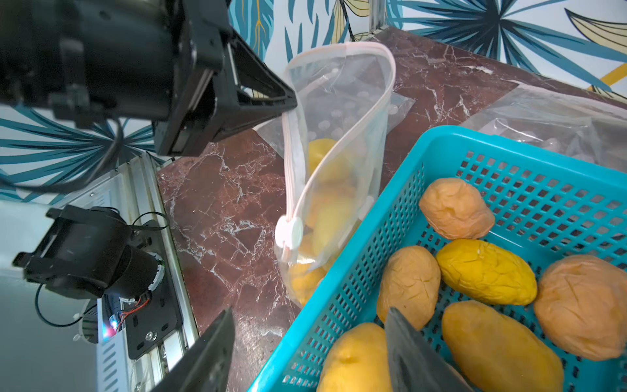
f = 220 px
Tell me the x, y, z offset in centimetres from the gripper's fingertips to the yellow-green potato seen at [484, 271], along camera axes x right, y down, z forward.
(17.6, 2.2, 12.4)
